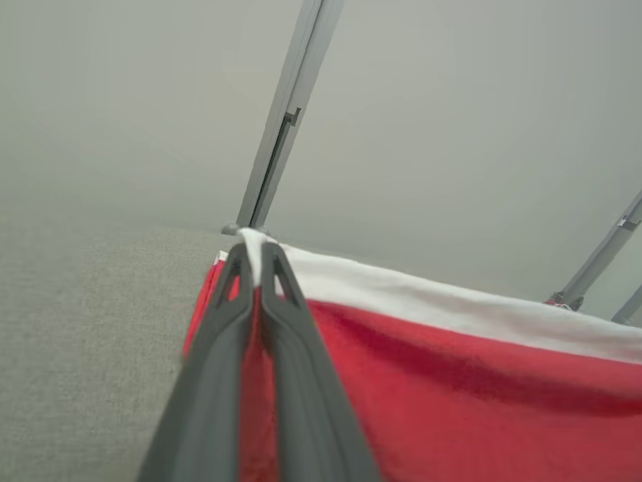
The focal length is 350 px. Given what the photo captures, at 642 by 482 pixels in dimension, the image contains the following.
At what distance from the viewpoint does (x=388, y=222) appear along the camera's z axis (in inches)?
34.35

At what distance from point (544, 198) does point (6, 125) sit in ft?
3.983

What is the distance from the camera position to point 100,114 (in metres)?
0.528

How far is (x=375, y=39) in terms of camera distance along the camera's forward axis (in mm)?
645

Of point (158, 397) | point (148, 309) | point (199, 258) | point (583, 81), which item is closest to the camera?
point (158, 397)

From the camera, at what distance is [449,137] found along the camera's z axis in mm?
812

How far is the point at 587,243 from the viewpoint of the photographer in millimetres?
1211

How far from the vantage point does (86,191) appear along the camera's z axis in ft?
1.898

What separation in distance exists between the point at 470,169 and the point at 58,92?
0.855m

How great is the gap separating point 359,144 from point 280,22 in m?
0.278

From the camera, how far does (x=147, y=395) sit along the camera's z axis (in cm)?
20.0

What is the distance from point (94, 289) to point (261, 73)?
48.5 centimetres

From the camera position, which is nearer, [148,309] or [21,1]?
[148,309]

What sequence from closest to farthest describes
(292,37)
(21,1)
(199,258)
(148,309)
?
(148,309) < (199,258) < (21,1) < (292,37)

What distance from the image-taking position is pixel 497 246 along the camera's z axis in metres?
1.057

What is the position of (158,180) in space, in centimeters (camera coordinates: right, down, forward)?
(-29.8, -11.3, 61.9)

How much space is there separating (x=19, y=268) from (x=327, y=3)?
23.24 inches

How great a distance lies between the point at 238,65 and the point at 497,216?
0.759 meters

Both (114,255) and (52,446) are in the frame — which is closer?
(52,446)

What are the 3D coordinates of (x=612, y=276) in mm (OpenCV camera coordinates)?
(974, 119, 1323)

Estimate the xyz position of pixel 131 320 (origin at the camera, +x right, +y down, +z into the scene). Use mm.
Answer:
(-137, 58, 243)

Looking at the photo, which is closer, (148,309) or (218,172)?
(148,309)

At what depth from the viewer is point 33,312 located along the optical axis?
21.4 centimetres
